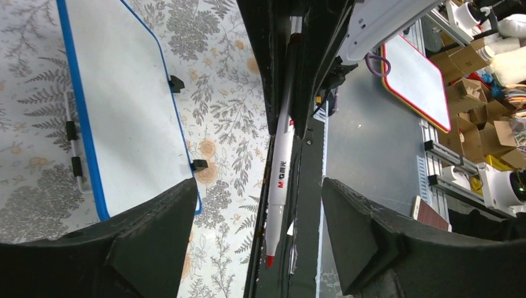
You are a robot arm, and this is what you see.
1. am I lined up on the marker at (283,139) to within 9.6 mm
no
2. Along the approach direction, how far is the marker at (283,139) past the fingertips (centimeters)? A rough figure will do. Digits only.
2
